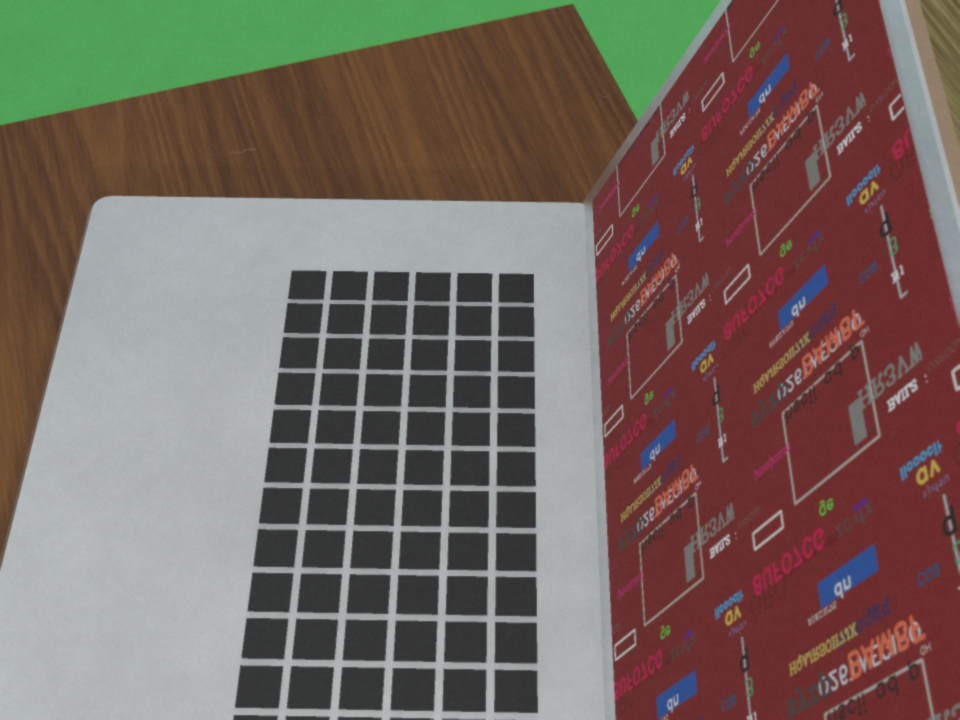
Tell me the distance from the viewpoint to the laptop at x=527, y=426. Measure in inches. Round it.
21
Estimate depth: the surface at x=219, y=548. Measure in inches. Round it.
20
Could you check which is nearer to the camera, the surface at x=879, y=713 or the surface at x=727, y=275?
surface at x=879, y=713
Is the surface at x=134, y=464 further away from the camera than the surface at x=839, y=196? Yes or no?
Yes.
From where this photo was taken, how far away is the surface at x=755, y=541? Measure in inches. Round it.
16
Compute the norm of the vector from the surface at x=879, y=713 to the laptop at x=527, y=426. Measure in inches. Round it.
9
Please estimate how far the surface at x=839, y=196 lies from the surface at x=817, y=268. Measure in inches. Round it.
1
